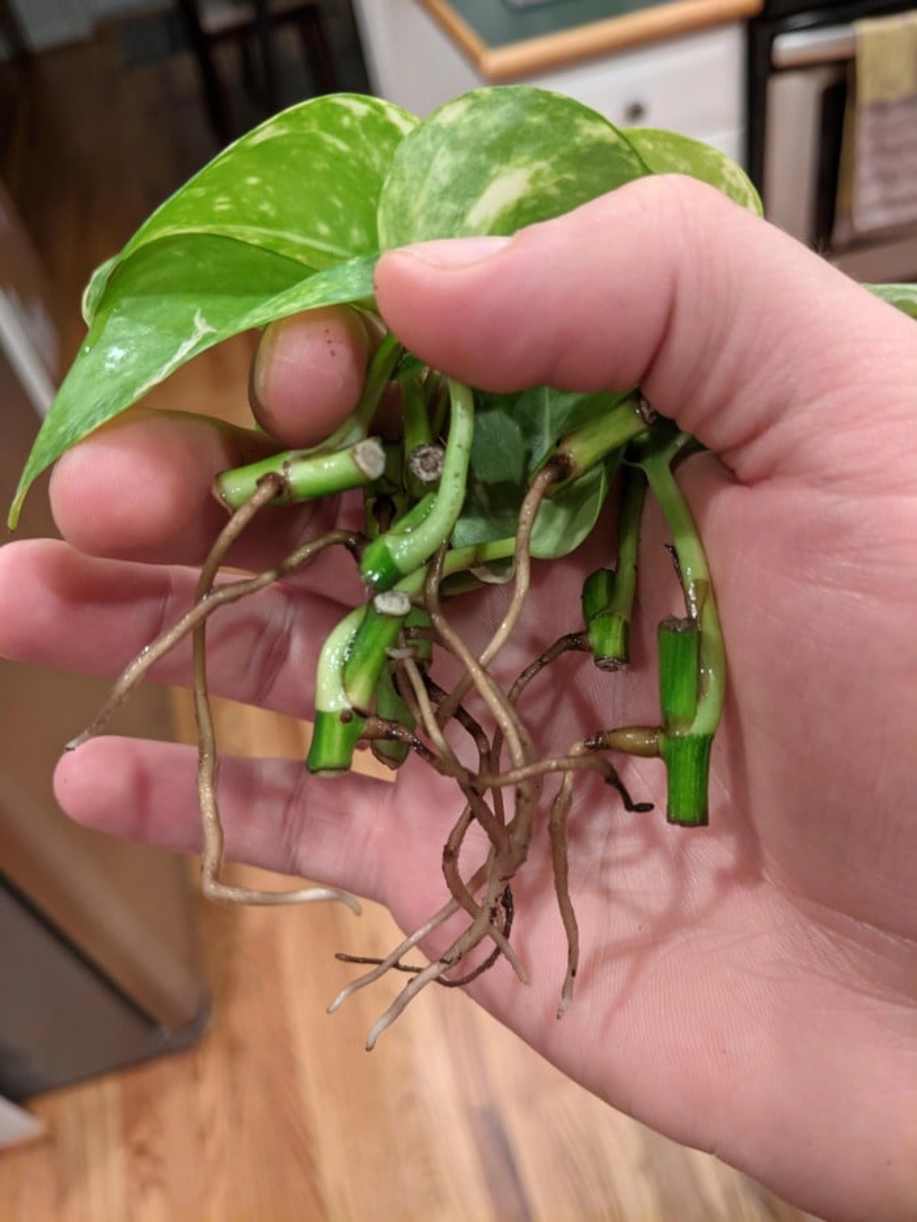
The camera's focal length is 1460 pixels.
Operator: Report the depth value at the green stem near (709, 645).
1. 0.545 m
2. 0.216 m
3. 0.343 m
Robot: 2
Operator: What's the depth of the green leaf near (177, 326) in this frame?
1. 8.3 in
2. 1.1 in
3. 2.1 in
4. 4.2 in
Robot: 1
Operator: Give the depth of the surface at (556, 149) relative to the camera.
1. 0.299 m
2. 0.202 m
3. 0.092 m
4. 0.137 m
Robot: 2
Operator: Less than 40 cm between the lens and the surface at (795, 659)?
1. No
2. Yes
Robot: 2
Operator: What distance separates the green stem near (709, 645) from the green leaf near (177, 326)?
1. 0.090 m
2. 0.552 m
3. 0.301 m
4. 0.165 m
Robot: 1
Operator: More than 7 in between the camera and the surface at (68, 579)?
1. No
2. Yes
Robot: 2
